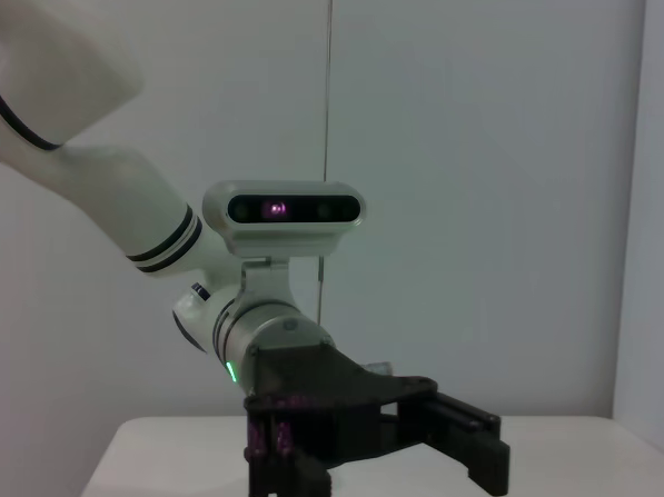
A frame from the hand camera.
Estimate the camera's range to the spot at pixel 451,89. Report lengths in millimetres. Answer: 729
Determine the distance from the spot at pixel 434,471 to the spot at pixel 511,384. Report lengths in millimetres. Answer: 194
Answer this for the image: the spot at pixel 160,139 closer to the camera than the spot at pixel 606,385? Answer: Yep
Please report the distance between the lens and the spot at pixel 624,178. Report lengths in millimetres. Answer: 771
